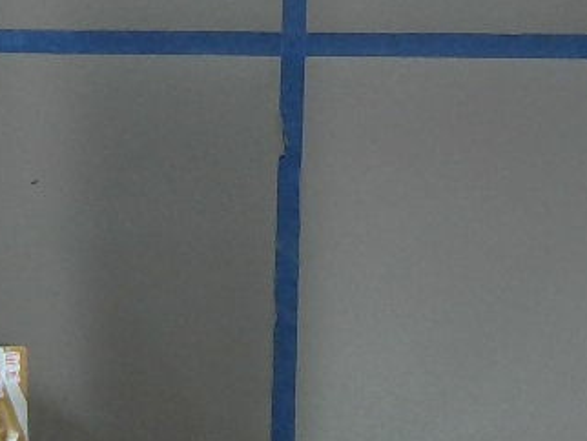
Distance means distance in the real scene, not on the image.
Prompt: How far off is the spot at 99,277 from the spot at 352,190?
Response: About 11.4 centimetres.

Prompt: So is the spot at 338,230 further from the camera than 20 centimetres, would you say? True or false?
Response: True.

Prompt: Does the spot at 99,277 fall at a range of less than 50 centimetres from the camera? True or false?
Response: True.

Prompt: Say whether the spot at 214,41 is located less than 20 centimetres from the camera that shot this. True or false?
Response: False.

Prompt: Tell me how far into the scene the spot at 484,401 sits, measured from the camera.
Response: About 34.5 centimetres.

